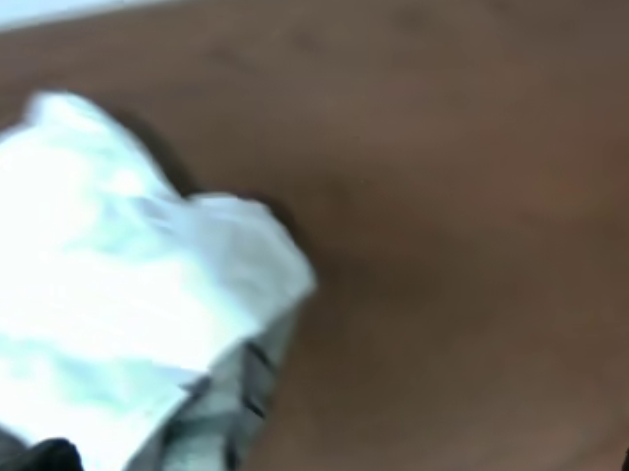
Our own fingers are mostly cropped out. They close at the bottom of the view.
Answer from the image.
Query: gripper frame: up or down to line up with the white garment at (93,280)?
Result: Go down.
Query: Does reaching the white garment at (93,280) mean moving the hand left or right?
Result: The white garment at (93,280)? left.
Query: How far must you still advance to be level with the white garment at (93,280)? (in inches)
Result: 10.1 inches ahead.
